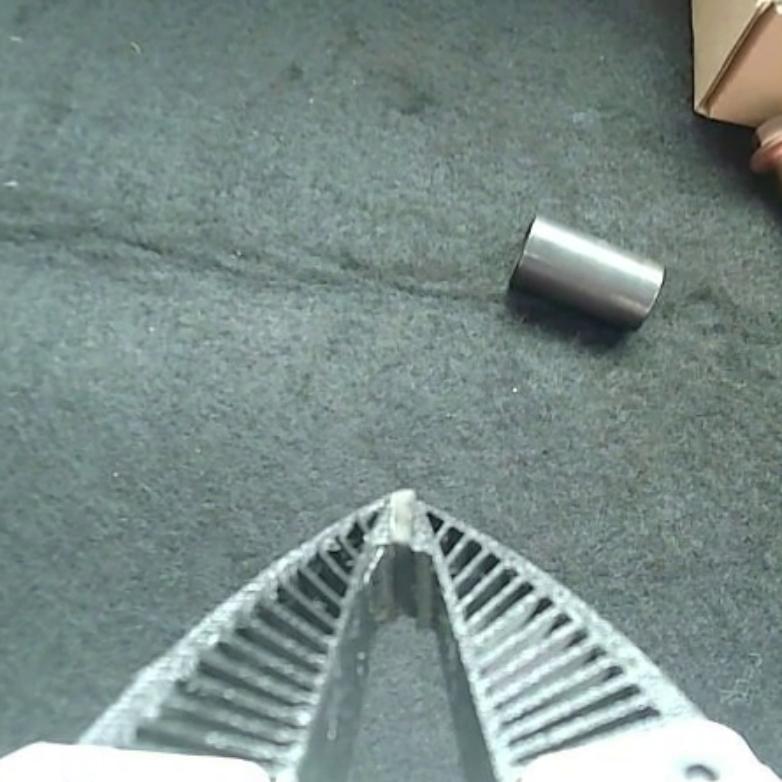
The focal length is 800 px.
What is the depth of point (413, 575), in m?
0.12
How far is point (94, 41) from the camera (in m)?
0.19
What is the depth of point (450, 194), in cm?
20.0
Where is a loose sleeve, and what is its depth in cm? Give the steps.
Position in the image: (587, 271)
Edge pixels: (522, 251), (657, 301)
Size in the image = √((657 − 522)² + (301 − 251)²) = 144 px
Real size ≈ 3.3 cm
Depth = focal length × real size / size in the image = 800 × 3.3 / 144 = 18.3 cm
